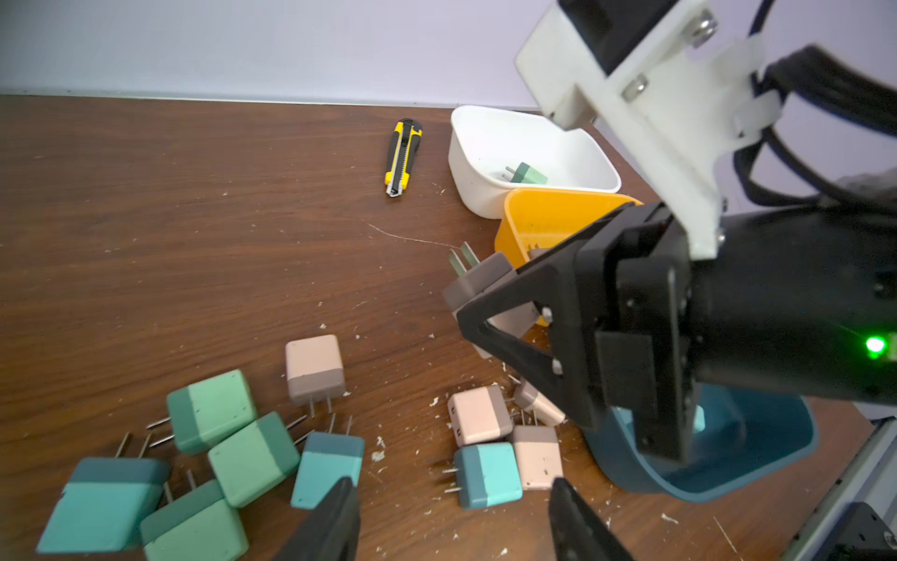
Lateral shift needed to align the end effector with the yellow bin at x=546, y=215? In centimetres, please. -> Right by 13.2 centimeters
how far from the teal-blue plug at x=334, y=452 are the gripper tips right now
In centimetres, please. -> 16.0 centimeters
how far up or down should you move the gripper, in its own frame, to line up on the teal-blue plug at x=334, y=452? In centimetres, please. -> Down by 10.1 centimeters
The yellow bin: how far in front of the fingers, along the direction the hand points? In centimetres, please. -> 36.6 centimeters
